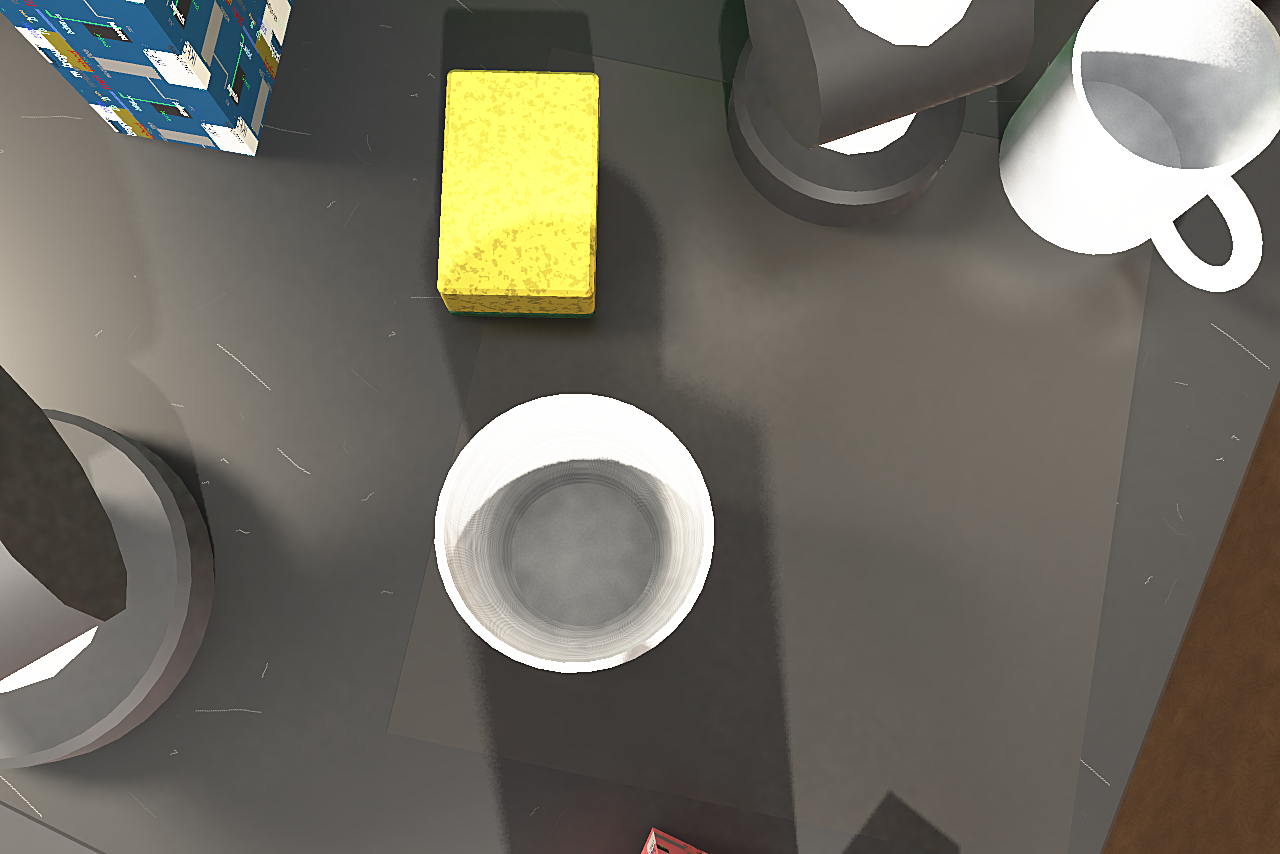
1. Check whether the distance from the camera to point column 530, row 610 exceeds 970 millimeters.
No
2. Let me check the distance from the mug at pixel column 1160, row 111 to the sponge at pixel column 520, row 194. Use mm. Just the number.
280
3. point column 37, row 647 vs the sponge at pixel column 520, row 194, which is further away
sponge at pixel column 520, row 194
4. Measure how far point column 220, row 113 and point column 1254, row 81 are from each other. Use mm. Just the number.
399
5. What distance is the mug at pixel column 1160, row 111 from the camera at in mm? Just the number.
536
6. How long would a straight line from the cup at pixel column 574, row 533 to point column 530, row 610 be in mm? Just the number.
37
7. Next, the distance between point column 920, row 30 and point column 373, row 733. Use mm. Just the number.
330
